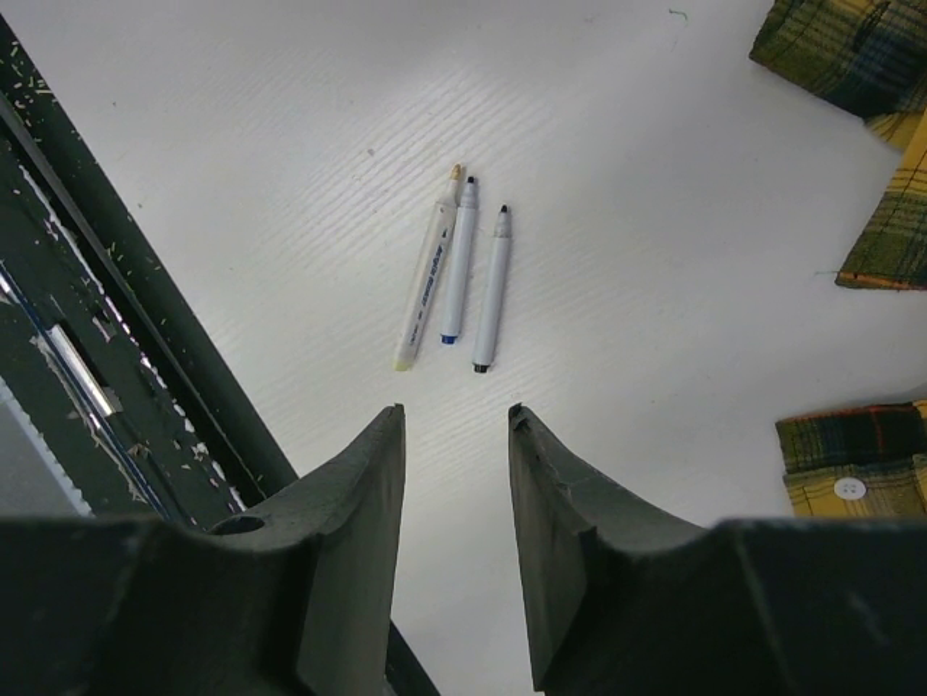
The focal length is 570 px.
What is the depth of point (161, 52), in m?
0.318
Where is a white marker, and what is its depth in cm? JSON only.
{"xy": [432, 254], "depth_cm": 29.0}
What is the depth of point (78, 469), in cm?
38.9
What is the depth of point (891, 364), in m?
0.255
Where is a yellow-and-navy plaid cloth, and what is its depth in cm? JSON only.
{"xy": [855, 51], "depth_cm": 21.5}
